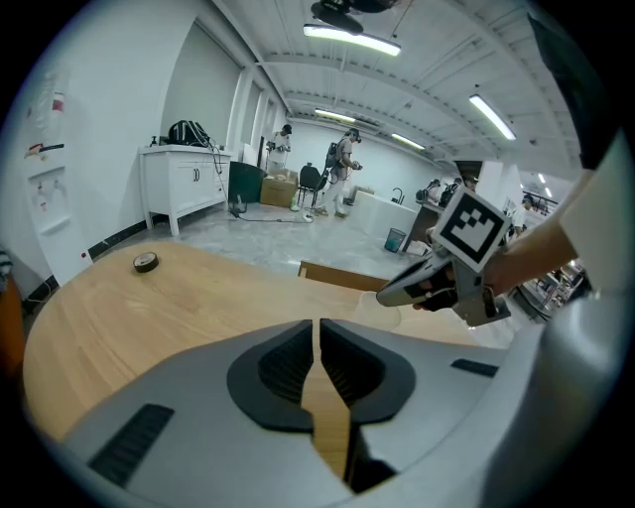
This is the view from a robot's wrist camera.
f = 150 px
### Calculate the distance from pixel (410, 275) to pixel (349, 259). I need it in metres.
1.27 meters

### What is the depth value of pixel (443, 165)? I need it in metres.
4.27 meters

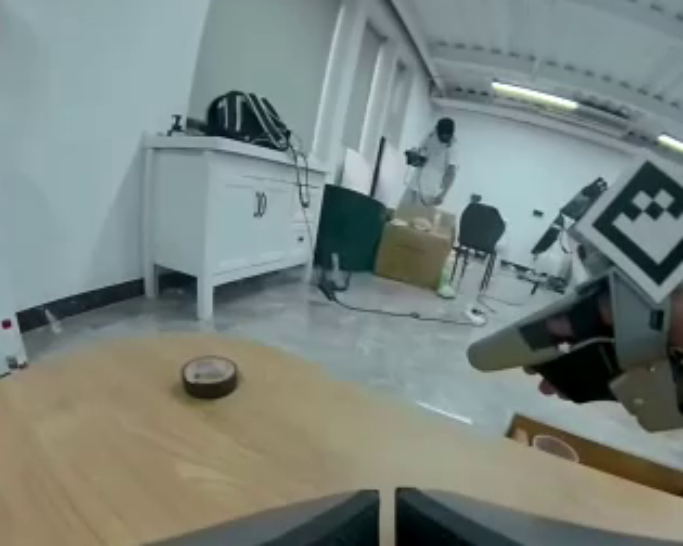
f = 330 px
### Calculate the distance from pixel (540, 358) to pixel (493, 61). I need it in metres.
4.83 meters

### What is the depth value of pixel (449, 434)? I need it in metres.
0.30 meters

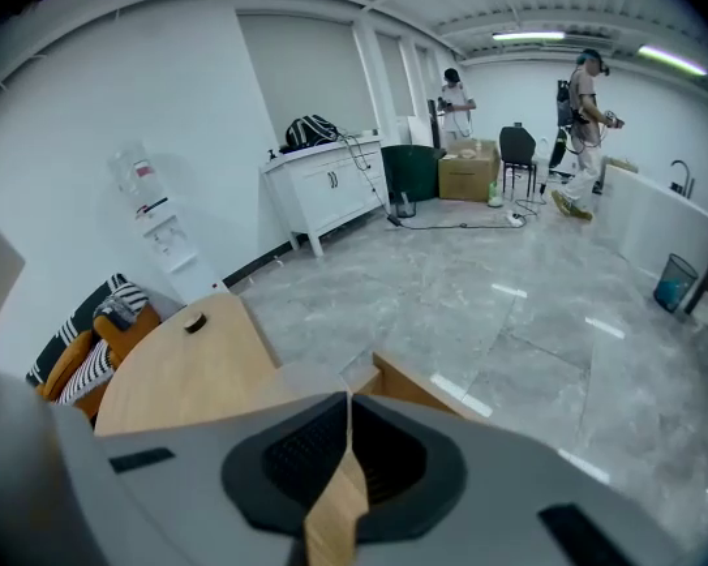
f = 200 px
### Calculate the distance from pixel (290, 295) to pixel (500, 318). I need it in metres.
1.15 meters

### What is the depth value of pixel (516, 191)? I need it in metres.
2.04 meters

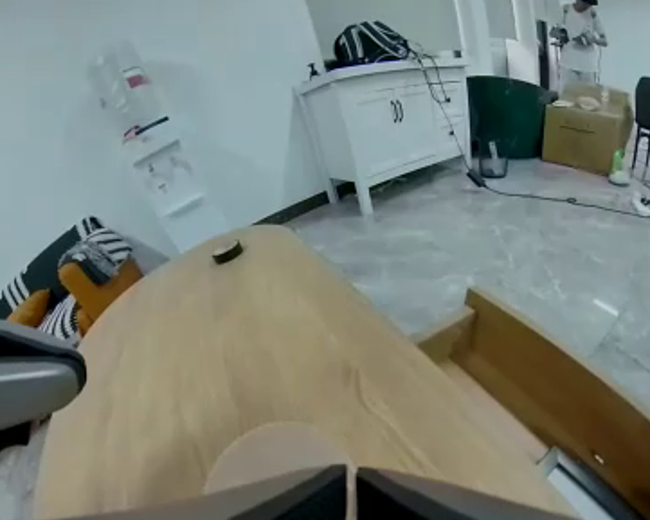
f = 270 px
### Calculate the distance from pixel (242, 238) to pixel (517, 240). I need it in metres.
1.11 meters

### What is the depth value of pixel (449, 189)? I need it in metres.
1.70 meters

